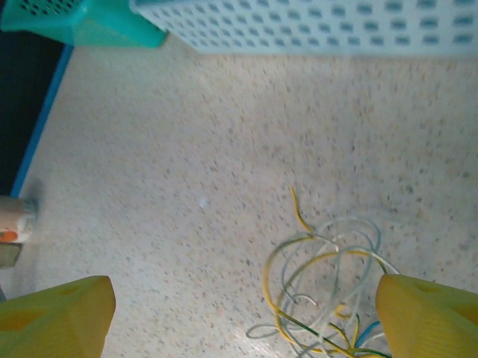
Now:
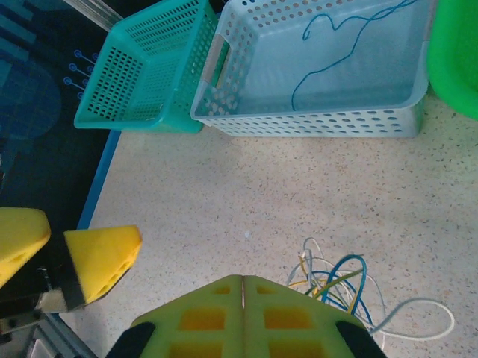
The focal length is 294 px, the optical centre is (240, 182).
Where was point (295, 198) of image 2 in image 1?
[279, 156]
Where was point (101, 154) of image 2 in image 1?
[53, 76]
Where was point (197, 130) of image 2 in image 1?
[157, 43]
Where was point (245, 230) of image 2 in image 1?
[201, 195]
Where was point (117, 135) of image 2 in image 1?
[70, 51]
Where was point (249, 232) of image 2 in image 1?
[206, 199]
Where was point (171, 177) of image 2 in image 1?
[120, 109]
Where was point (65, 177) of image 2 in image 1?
[1, 100]
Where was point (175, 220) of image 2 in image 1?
[118, 169]
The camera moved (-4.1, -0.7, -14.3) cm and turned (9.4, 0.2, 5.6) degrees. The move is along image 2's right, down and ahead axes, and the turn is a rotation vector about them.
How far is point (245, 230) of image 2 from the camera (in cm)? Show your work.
Match in image 1: (201, 195)
Lens distortion: small
Without the rotation = (201, 195) rotated by (-9.4, -0.2, -5.6) degrees = (203, 248)
Parallax in x = 203 - 245 = -42 px
Pixels from centre = 203 - 240 = -37 px
Depth = (focal length * move right - pixels from centre * move ahead) / parallax = (294 * (-4.1) - (-37) * (-14.3)) / (-42) = (-1205.4 - 529.1) / (-42) = -1734.5 / (-42) = 41.3 cm
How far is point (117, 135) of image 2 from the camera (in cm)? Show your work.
Match in image 1: (70, 51)
Lens distortion: small
Without the rotation = (70, 51) rotated by (-9.4, -0.2, -5.6) degrees = (68, 121)
Parallax in x = 68 - 117 = -49 px
Pixels from centre = 68 - 240 = -172 px
Depth = (focal length * move right - pixels from centre * move ahead) / parallax = (294 * (-4.1) - (-172) * (-14.3)) / (-49) = (-1205.4 - 2459.6) / (-49) = -3665 / (-49) = 74.8 cm
